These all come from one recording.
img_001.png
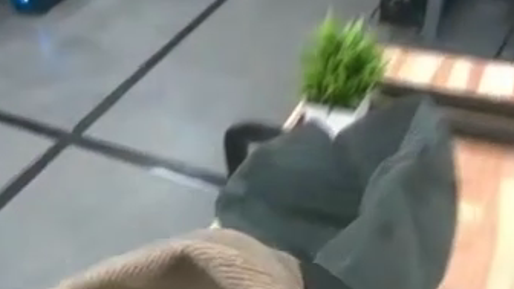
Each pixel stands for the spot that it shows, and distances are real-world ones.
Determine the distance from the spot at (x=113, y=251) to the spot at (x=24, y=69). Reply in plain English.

Measured point to point, the spot at (x=113, y=251) and the spot at (x=24, y=69) are 156 centimetres apart.

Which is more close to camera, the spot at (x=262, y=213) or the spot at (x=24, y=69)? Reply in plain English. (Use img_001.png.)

When the spot at (x=262, y=213) and the spot at (x=24, y=69) are compared by distance to the camera, the closer is the spot at (x=262, y=213).

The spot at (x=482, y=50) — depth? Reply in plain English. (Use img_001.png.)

The spot at (x=482, y=50) sits 218 centimetres from the camera.

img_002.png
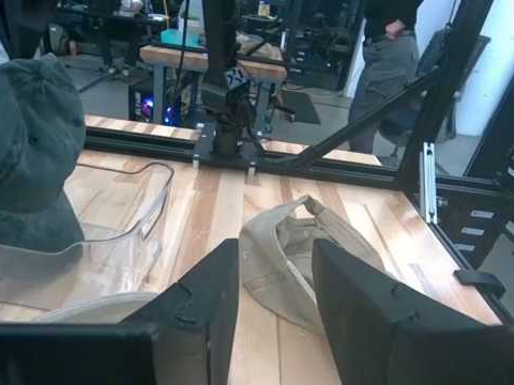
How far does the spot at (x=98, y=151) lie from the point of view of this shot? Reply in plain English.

The photo places the spot at (x=98, y=151) at a depth of 67 centimetres.

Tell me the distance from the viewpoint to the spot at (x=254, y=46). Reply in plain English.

The distance from the camera to the spot at (x=254, y=46) is 195 centimetres.

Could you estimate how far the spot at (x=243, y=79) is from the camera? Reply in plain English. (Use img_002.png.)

The estimated depth of the spot at (x=243, y=79) from the camera is 60 centimetres.

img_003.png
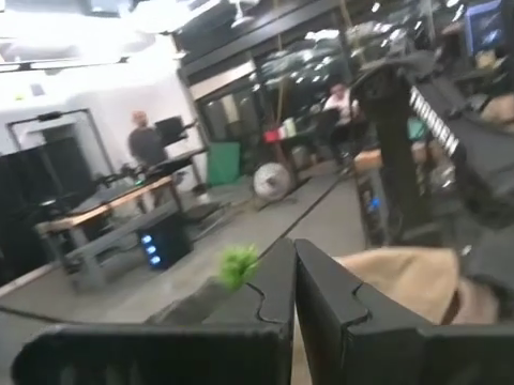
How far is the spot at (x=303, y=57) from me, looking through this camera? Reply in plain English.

The spot at (x=303, y=57) is at a depth of 453 centimetres.

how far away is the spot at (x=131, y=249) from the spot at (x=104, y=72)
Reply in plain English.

The spot at (x=131, y=249) lies at a distance from the spot at (x=104, y=72) of about 230 centimetres.

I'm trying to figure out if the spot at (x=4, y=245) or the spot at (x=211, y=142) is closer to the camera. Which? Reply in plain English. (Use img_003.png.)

Depth-wise, of the spot at (x=4, y=245) and the spot at (x=211, y=142), the nearer is the spot at (x=4, y=245).

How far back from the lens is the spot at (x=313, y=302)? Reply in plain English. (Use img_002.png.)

The photo places the spot at (x=313, y=302) at a depth of 35 centimetres.

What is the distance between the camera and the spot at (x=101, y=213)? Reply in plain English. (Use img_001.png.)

The spot at (x=101, y=213) has a depth from the camera of 185 centimetres.

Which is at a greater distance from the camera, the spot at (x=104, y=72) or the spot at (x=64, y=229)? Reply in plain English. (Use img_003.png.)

Of the spot at (x=104, y=72) and the spot at (x=64, y=229), the one sitting further away is the spot at (x=104, y=72).

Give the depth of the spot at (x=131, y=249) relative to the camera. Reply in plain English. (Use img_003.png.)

The camera is separated from the spot at (x=131, y=249) by 387 centimetres.

